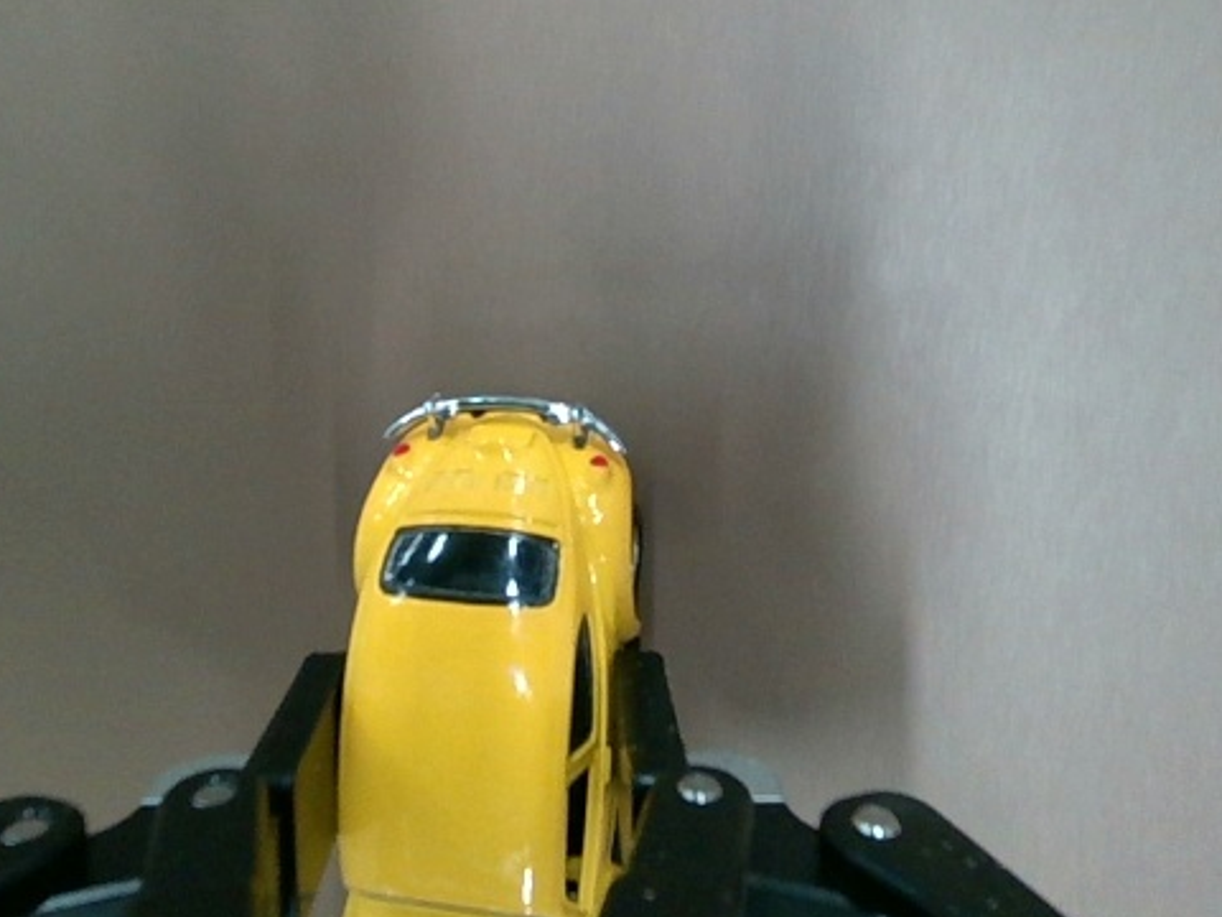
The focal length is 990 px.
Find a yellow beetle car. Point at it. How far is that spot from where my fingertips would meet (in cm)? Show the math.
Where the fingertips would meet: at (480, 705), depth ≈ 16.4 cm
Yellow beetle car: at (497, 543), depth ≈ 13.7 cm
Ahead = object depth − fingertip depth = 13.7 − 16.4 = -2.7 cm
Right of the fingertips ≈ 0.4 cm
Down from the fingertips ≈ -3.3 cm
Straight-line distance = √(ahead² + right² + down²) = √((-2.7)² + 0.4² + (-3.3)²) = 4.3 cm
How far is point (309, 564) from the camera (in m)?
0.178
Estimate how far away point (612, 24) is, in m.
0.168
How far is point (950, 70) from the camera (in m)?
0.157
